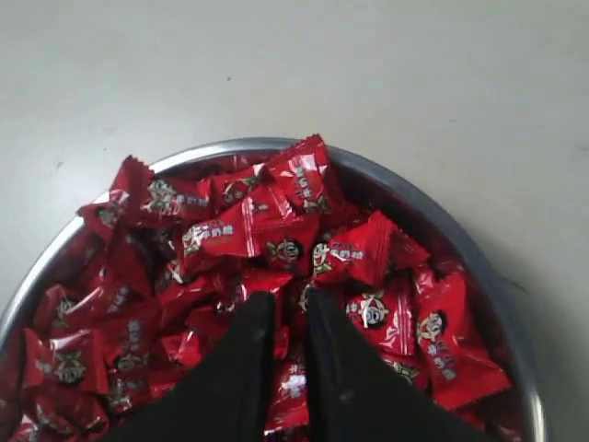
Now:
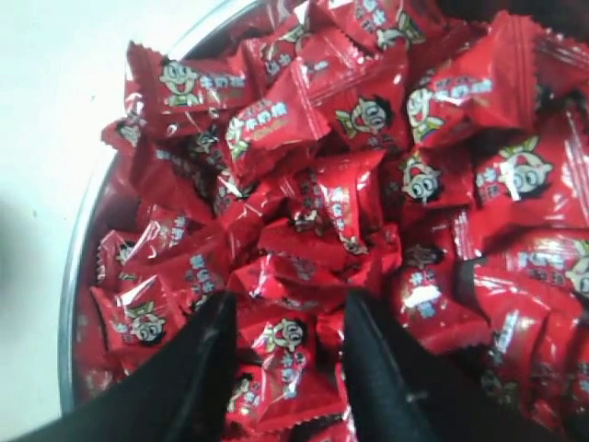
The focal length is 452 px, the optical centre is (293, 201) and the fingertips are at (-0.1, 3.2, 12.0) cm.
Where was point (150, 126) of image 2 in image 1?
[127, 217]
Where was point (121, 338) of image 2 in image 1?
[42, 376]
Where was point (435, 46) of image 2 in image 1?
[336, 217]
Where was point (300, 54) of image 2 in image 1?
[250, 195]
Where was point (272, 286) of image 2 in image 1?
[188, 355]
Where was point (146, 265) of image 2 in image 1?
[86, 320]
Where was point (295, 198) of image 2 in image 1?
[222, 293]
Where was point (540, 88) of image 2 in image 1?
[391, 262]
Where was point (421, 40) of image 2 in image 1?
[329, 212]
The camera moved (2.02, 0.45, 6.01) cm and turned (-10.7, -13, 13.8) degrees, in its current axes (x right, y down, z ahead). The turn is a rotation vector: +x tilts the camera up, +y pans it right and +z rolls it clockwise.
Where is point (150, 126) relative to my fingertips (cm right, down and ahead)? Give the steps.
Same point in image 1: (127, 217)
Lens distortion: small
With the camera's turn undone = (127, 217) rotated by (10.7, 13, -13.8) degrees = (233, 159)
Shift in x = 233 − 150 = 83 px
Pixels from centre = 233 − 293 = -60 px
Depth = (focal length × move right − pixels from centre × move ahead) / shift = (452 × 2.02 − (-60) × 6.01) / 83 = (913.04 − (-360.6)) / 83 = 1273.64 / 83 = 15.3 cm
Right of the camera = (x − centre x) × depth / focal length = (150 − 293) × 15.3 / 452 = -4.8 cm
Down from the camera = (y − centre y) × depth / focal length = (126 − 201) × 15.3 / 452 = -2.5 cm
From the fingertips = (right, down, depth) − fingertips = (-4.8, -2.5, 15.3) − (-0.1, 3.2, 12.0) = (-4.7, -5.7, 3.3) cm
Is that point where the fingertips would close? no
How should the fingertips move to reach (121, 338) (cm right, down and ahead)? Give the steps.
Same point in image 1: (42, 376)
Lens distortion: small
With the camera's turn undone = (42, 376) rotated by (10.7, 13, -13.8) degrees = (204, 310)
Shift in x = 204 − 121 = 83 px
Pixels from centre = 204 − 293 = -89 px
Depth = (focal length × move right − pixels from centre × move ahead) / shift = (452 × 2.02 − (-89) × 6.01) / 83 = (913.04 − (-534.89)) / 83 = 1447.93 / 83 = 17.4 cm
Right of the camera = (x − centre x) × depth / focal length = (121 − 293) × 17.4 / 452 = -6.6 cm
Down from the camera = (y − centre y) × depth / focal length = (338 − 201) × 17.4 / 452 = 5.3 cm
From the fingertips = (right, down, depth) − fingertips = (-6.6, 5.3, 17.4) − (-0.1, 3.2, 12.0) = (-6.5, 2.1, 5.4) cm
Is that point where the fingertips would close? no
